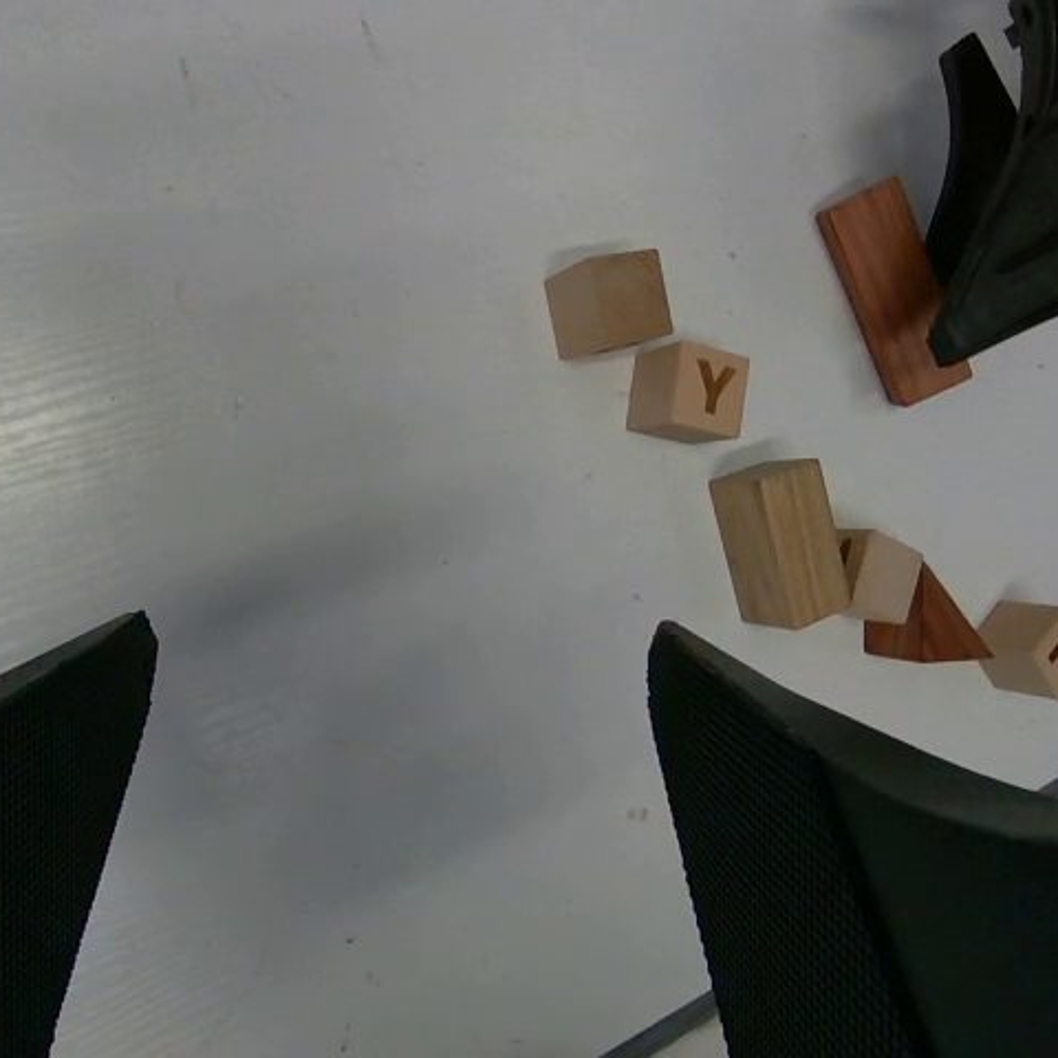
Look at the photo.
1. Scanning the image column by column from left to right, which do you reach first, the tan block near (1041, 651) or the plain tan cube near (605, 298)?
the plain tan cube
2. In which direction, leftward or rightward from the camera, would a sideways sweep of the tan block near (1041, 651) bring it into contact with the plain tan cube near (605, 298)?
leftward
